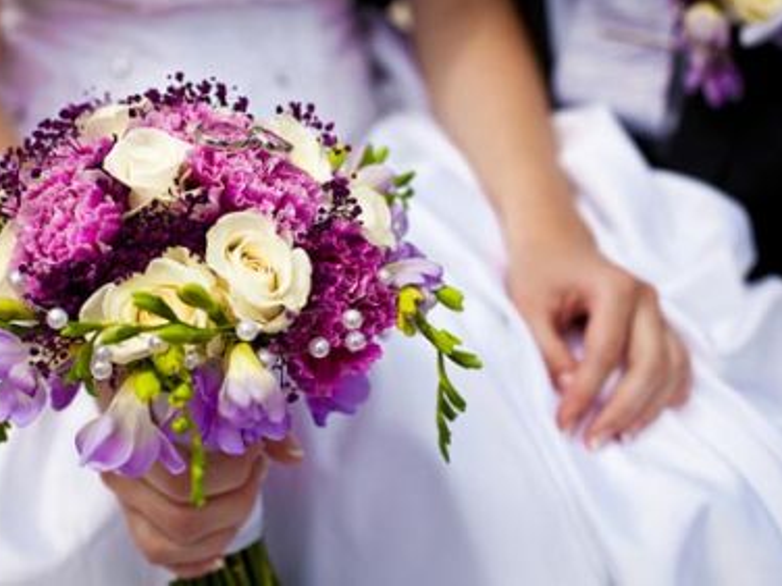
length of the pink carnation near (65,229):
6.8 cm
